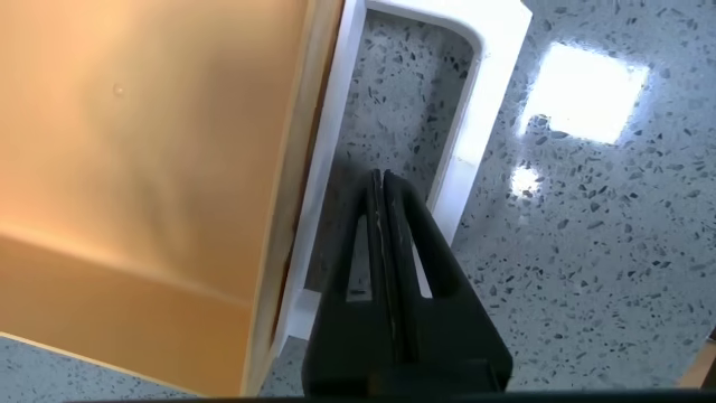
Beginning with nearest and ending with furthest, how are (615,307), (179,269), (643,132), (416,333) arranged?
(416,333), (643,132), (615,307), (179,269)

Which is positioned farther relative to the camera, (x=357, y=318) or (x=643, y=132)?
(x=643, y=132)

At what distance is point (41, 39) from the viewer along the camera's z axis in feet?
0.556

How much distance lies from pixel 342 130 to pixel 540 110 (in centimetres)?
8.3

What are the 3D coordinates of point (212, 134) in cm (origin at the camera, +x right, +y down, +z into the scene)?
(-6.6, -3.1, 17.1)

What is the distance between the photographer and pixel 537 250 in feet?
0.532

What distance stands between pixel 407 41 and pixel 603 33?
0.241 feet

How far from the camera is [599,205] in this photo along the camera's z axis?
6.01 inches

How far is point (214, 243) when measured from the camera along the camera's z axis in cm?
18.5

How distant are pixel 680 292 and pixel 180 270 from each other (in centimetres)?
23.8

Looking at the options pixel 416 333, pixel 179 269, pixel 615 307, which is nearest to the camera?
pixel 416 333

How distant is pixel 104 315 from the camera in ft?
0.533

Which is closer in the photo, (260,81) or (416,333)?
(416,333)

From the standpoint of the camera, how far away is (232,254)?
0.608 ft

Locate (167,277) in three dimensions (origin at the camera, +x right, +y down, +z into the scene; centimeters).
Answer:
(-9.9, 4.1, 19.3)

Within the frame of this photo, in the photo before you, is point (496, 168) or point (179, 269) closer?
point (496, 168)

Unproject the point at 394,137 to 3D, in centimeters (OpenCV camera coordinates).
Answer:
(1.9, -2.8, 15.9)

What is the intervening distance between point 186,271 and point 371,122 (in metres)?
0.125

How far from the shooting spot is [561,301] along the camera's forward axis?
0.547ft

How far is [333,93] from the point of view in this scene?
0.128 meters

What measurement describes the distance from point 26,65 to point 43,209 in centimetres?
7.4

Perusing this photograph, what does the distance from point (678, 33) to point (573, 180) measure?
0.063 m

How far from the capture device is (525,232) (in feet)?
0.528
